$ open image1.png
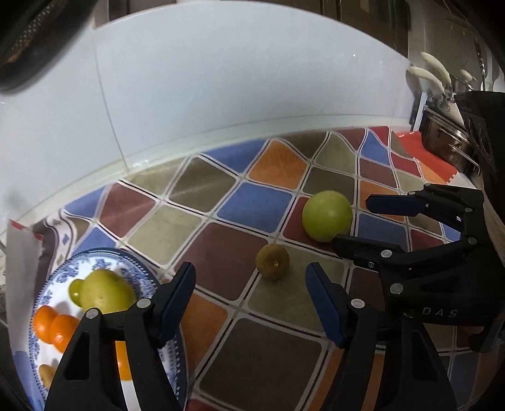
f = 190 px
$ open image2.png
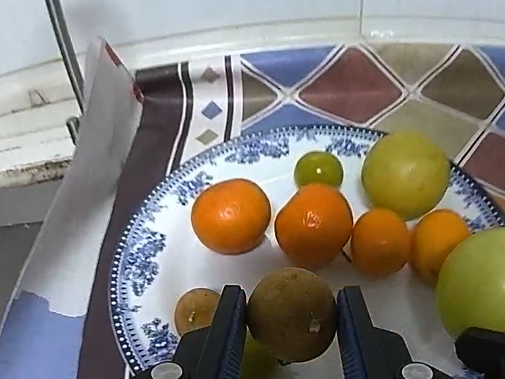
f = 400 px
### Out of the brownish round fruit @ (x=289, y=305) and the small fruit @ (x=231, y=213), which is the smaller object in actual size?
The brownish round fruit

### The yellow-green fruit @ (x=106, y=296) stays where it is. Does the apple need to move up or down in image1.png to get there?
Down

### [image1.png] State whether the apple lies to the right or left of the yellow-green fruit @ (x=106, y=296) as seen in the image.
Right

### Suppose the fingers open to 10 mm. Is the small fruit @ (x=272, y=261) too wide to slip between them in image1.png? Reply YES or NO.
YES

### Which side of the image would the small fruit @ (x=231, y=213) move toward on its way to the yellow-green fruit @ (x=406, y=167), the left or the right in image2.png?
Right

